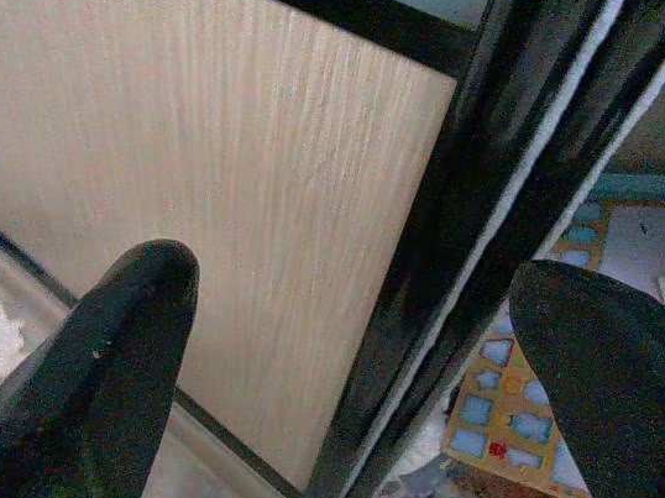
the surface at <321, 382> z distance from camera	0.429 m
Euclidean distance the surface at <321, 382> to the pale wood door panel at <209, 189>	0.189 m
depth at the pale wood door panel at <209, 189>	0.356 m
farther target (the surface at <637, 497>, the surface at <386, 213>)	The surface at <386, 213>
